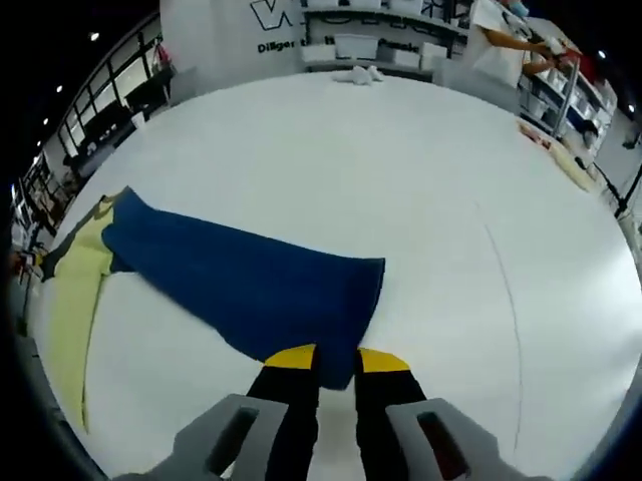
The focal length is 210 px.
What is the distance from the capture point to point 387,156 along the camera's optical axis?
23.7 cm

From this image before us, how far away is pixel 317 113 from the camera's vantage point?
1.061 ft

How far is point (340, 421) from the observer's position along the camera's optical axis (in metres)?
0.10

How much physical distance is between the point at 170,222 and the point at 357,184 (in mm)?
206

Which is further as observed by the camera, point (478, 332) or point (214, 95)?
point (214, 95)

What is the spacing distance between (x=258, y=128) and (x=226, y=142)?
0.06 m

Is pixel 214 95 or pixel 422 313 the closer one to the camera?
pixel 422 313

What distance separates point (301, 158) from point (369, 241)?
0.14m

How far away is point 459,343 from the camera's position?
119 mm

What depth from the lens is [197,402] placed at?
96 millimetres

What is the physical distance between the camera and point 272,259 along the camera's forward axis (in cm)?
15.3

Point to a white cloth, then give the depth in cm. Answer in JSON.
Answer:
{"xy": [355, 73], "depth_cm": 46.0}

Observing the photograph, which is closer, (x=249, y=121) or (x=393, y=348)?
(x=393, y=348)

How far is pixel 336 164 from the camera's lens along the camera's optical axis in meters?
0.23

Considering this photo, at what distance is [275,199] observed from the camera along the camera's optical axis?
19.5 centimetres

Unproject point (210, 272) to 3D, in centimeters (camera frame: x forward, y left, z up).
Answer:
(14.6, 9.6, -1.7)

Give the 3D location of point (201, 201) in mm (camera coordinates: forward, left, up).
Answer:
(200, 147, 54)

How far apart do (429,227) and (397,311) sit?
0.08 meters

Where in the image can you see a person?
[512,40]
